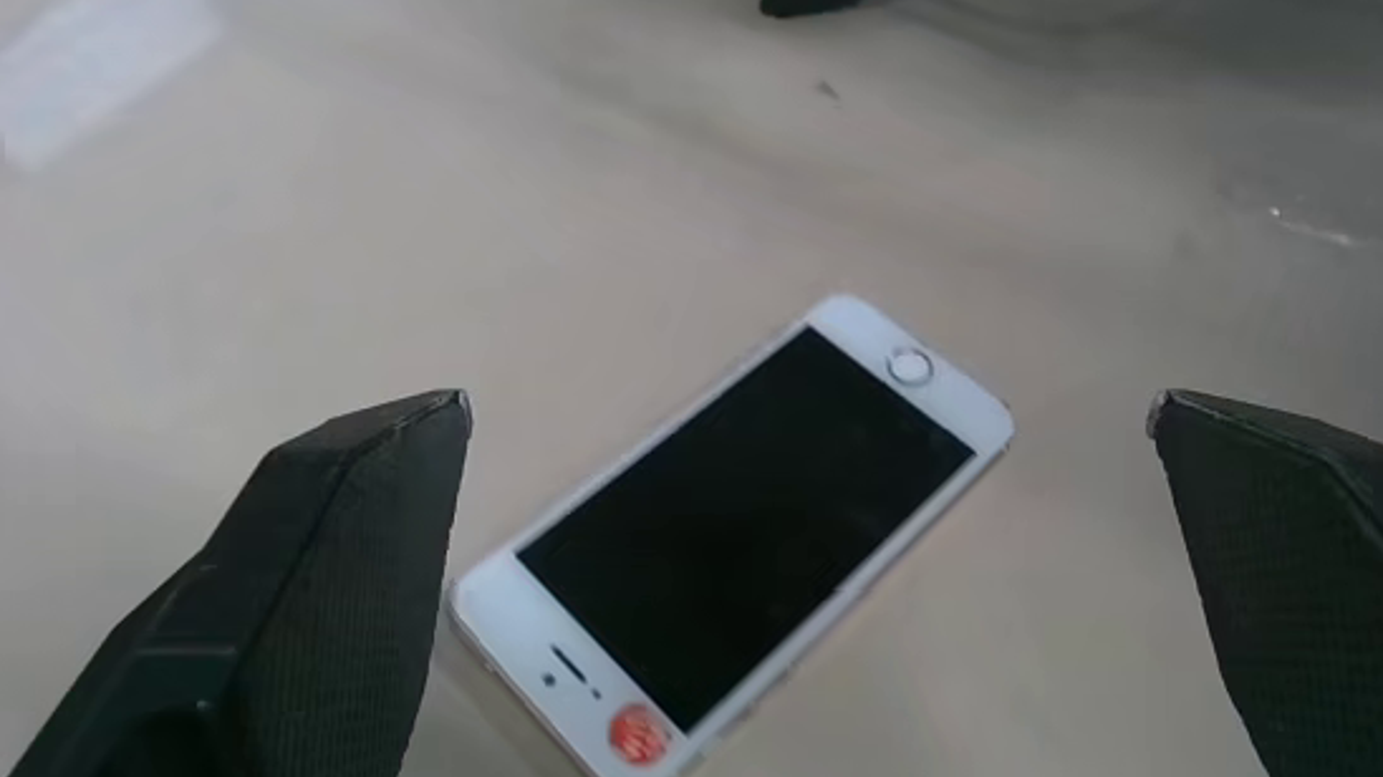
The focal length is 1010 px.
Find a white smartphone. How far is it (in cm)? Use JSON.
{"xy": [675, 589], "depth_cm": 18.8}
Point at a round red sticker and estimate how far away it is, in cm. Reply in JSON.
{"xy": [639, 740], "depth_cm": 17.0}
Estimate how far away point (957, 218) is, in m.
0.26
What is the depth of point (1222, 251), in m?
0.25
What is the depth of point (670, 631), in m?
0.18
